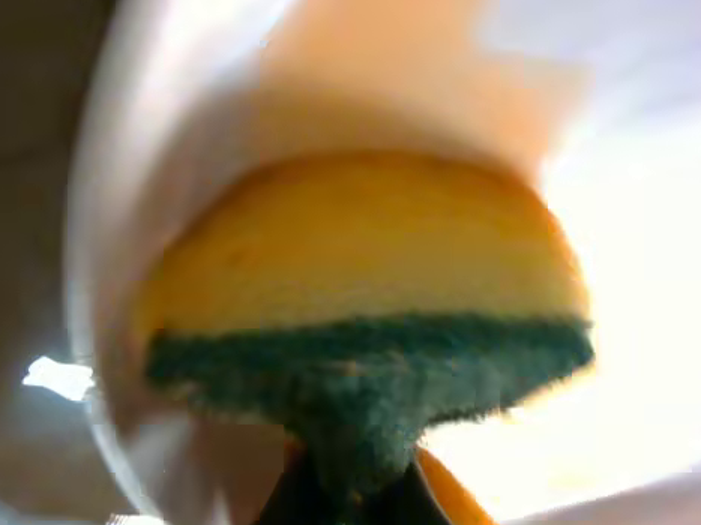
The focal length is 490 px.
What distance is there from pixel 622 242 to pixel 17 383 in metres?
0.11

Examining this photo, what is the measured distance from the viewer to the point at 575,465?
121mm

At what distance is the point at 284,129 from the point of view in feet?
0.22

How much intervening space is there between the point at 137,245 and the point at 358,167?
0.03 m

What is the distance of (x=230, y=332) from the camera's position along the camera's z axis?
0.07m

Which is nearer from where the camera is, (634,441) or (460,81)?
(460,81)

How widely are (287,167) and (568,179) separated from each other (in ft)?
0.14

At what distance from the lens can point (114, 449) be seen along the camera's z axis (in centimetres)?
8.9

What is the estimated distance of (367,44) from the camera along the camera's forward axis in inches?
2.43

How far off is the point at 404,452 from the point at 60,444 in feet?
0.22

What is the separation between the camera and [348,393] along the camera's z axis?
65mm

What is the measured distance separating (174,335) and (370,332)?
1.13 inches

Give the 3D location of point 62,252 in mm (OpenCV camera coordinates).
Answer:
(-42, -1, 71)

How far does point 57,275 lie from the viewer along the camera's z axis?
0.07m

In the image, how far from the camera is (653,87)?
0.07 metres

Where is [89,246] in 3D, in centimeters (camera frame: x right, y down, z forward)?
(-3.7, -0.2, 7.0)

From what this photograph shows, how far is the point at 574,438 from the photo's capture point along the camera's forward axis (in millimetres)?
115

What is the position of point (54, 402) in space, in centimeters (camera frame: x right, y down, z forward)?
(-5.3, 2.5, 8.7)

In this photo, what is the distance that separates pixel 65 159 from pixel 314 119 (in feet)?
0.11

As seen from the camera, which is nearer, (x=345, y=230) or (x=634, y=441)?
(x=345, y=230)
